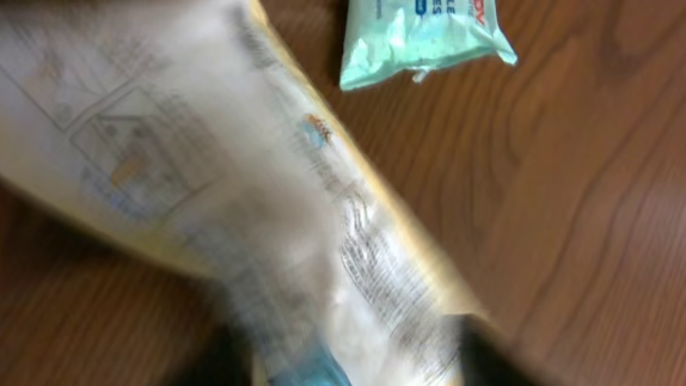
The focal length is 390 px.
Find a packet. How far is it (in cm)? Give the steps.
Position in the image: (414, 35)
Edge pixels: (344, 44), (509, 44)
Size in pixels = 509 - 344 = 165 px
Actual size: about 7.6 cm
Distance from the camera = focal length * actual size / size in pixels = 390 * 7.6 / 165 = 18.0 cm
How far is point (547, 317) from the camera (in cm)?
21.3
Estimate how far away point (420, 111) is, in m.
0.202
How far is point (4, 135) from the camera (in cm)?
14.6
